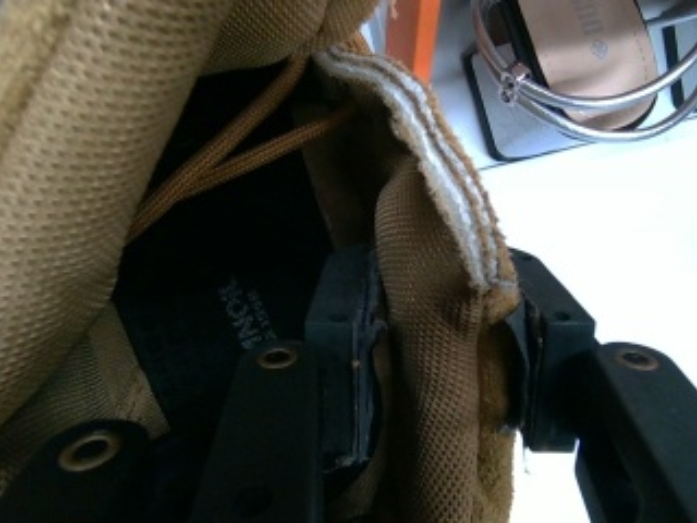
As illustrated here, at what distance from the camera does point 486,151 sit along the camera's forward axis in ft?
0.688

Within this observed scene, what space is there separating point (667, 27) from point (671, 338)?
0.532 feet

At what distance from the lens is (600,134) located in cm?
14.6

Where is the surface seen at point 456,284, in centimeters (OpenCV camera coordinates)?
(1.8, 0.4, 7.6)

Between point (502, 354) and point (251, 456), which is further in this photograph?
point (502, 354)

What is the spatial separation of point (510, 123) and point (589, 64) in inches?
1.51

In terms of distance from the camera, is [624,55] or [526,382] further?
[624,55]

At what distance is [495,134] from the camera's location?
200mm

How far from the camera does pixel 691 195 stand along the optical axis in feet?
0.794

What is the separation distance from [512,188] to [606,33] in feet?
0.257

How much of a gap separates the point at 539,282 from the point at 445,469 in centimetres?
3.9

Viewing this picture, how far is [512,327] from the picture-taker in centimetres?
7.8

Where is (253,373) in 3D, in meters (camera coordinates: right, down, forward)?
(-0.013, 0.016, 0.069)

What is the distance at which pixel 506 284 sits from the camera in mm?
75

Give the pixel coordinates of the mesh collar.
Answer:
[434,327]

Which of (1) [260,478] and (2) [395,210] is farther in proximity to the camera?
(2) [395,210]

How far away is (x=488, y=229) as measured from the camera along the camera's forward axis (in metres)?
0.075

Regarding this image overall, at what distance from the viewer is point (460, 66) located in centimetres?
20.5
